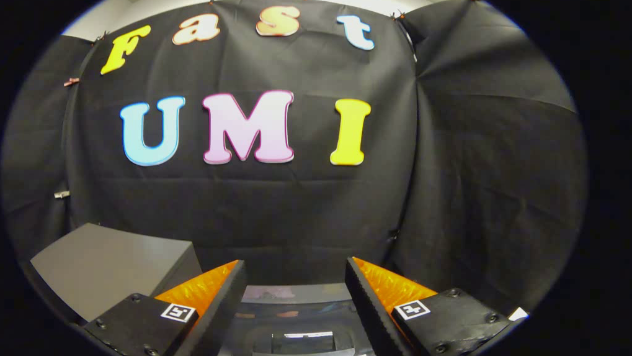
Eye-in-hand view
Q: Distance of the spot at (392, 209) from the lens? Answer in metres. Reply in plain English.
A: Looks like 0.814 meters.
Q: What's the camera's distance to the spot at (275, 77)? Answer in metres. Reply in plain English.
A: Approximately 0.590 meters.
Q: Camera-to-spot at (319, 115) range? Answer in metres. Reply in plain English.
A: I'd estimate 0.653 meters.
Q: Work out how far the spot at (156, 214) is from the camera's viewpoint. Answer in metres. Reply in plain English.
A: Around 0.570 meters.
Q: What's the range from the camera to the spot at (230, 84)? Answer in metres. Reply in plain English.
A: That's 0.559 meters.
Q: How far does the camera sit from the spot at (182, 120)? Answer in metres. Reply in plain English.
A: Looks like 0.542 meters.
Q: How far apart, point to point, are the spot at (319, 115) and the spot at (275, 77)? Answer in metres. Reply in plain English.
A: I'd say 0.213 meters.
